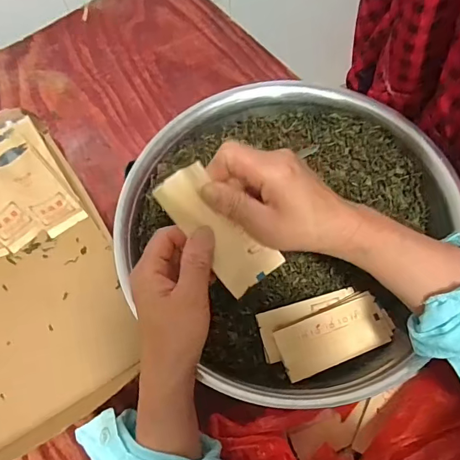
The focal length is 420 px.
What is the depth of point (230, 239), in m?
0.336
